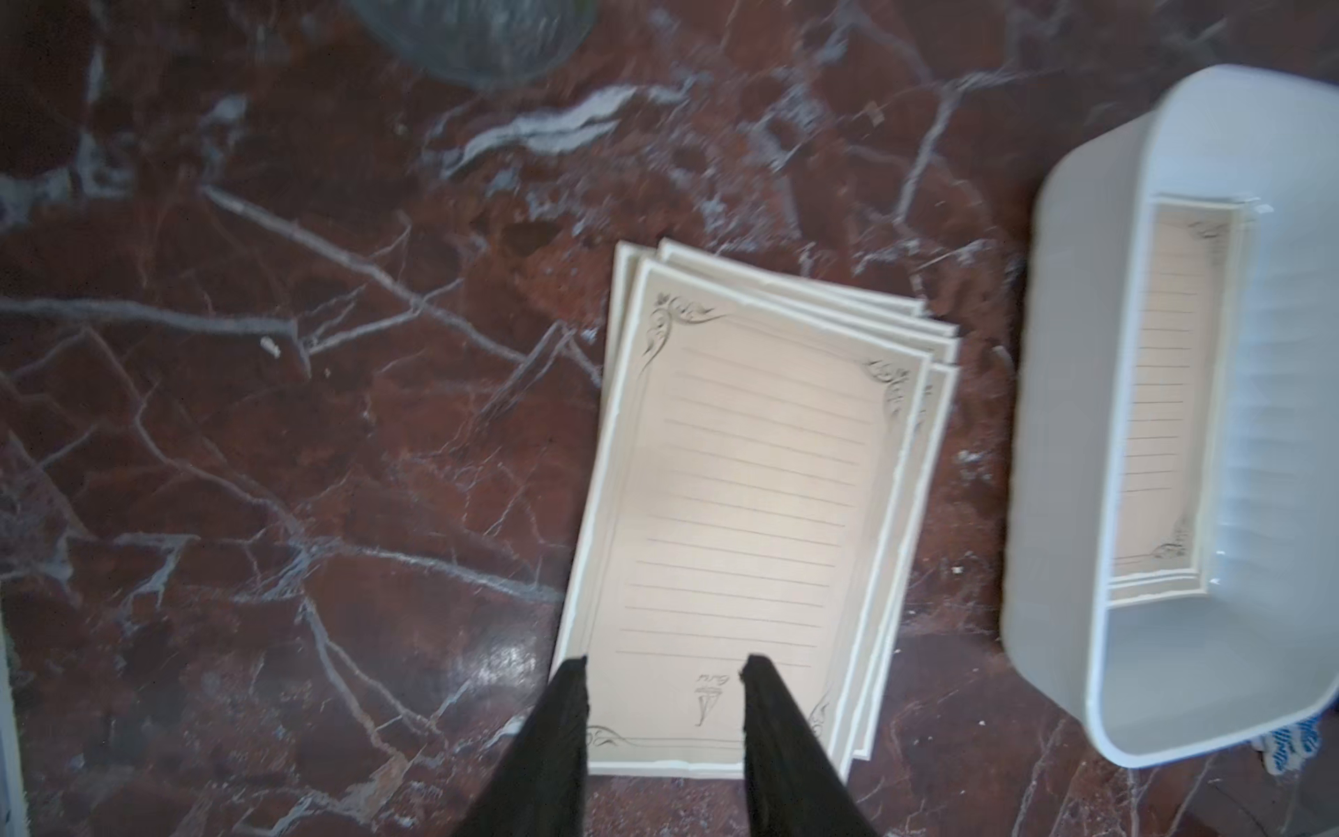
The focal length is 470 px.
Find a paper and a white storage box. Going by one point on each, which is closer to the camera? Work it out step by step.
Paper: at (764, 408), depth ~ 26.2 cm
White storage box: at (1183, 675), depth ~ 32.4 cm
Compare the depths: 26.2 < 32.4
Closer to the camera: paper
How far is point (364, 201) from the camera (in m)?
0.205
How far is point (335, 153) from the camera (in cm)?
20.1
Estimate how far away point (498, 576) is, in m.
0.236
